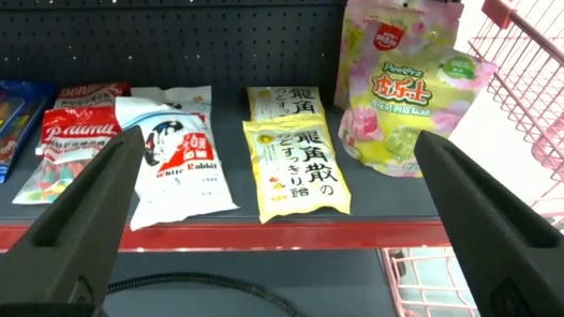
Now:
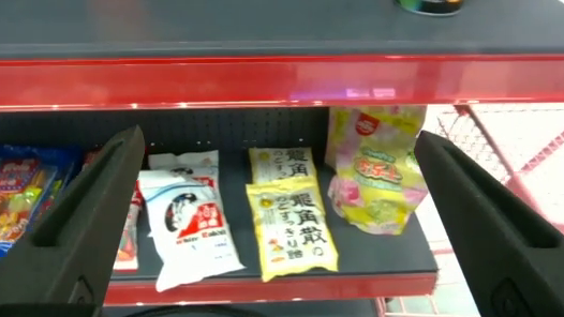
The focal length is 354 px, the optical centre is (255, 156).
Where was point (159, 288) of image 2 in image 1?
[133, 226]
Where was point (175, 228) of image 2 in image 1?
[156, 162]
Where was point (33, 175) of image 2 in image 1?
out of view
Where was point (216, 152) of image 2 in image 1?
[208, 89]
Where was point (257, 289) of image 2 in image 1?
[253, 234]
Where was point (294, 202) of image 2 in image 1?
[299, 139]
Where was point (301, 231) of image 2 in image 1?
[307, 169]
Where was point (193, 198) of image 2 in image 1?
[178, 126]
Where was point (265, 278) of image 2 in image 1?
[263, 219]
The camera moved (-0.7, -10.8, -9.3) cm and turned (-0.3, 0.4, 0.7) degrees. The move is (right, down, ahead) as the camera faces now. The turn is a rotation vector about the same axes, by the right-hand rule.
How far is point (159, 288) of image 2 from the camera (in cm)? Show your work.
Same point in image 1: (133, 226)
Lens distortion: small
Corrected for the turn = (133, 226) rotated by (0.3, -0.4, -0.7) degrees = (131, 226)
Parallax in y = 226 - 288 = -62 px
Pixels from centre = 226 - 156 = 70 px
Depth = (focal length * move down - pixels from centre * move ahead) / parallax = (354 * (-10.8) - 70 * (-9.3)) / (-62) = (-3823.2 - (-651)) / (-62) = -3172.2 / (-62) = 51.2 cm
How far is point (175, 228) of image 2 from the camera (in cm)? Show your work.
Same point in image 1: (156, 162)
Lens distortion: small
Corrected for the turn = (156, 162) rotated by (0.3, -0.4, -0.7) degrees = (153, 161)
Parallax in y = 161 - 228 = -67 px
Pixels from centre = 161 - 156 = 5 px
Depth = (focal length * move down - pixels from centre * move ahead) / parallax = (354 * (-10.8) - 5 * (-9.3)) / (-67) = (-3823.2 - (-46.5)) / (-67) = -3776.7 / (-67) = 56.4 cm
